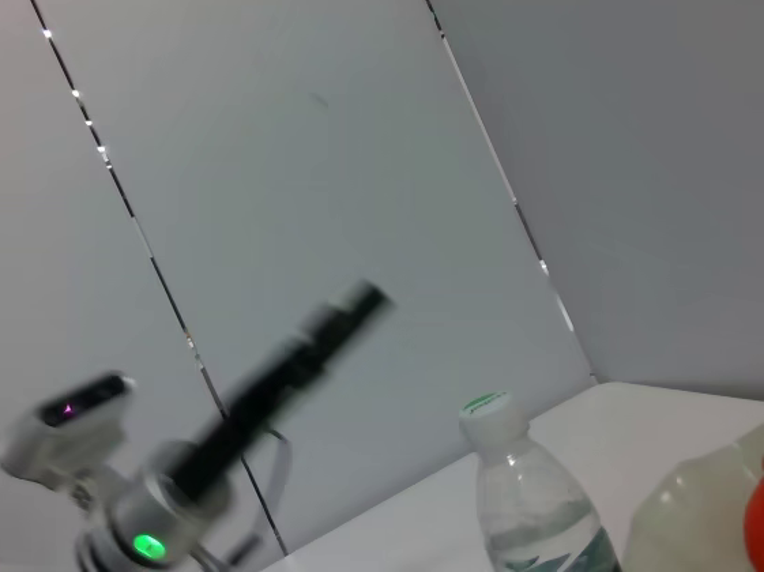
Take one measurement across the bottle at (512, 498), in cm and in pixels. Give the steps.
Real span ≈ 5.0 cm
Edges: (478, 511), (571, 476)
Apparent span = √((571 − 478)² + (511 − 476)²) = 99 px
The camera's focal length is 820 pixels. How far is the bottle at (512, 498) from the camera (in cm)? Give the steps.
Distance = focal length × real span / apparent span = 820 × 5.0 / 99 = 41.4 cm
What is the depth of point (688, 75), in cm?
65.4
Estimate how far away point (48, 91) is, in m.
0.84
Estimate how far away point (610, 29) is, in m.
0.71
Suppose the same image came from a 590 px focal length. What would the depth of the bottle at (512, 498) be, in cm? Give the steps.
Distance = focal length × real span / apparent span = 590 × 5.0 / 99 = 29.8 cm
